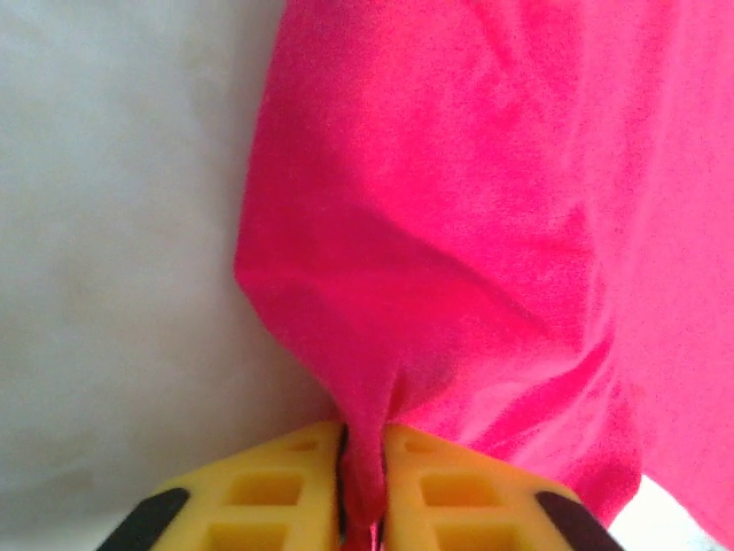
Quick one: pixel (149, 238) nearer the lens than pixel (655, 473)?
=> yes
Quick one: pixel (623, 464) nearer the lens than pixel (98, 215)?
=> no
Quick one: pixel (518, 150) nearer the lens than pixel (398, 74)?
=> no
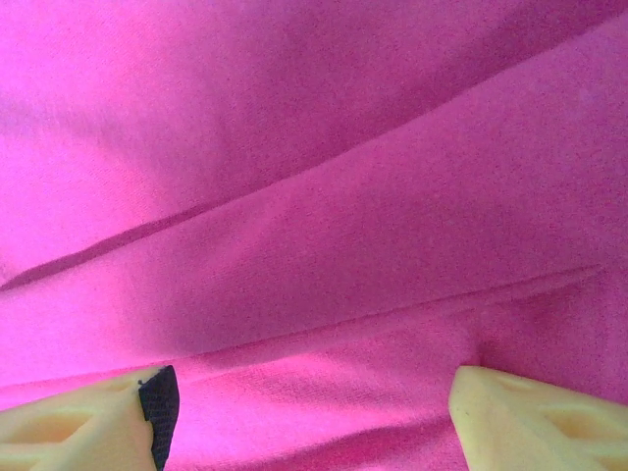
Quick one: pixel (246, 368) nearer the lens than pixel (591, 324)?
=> no
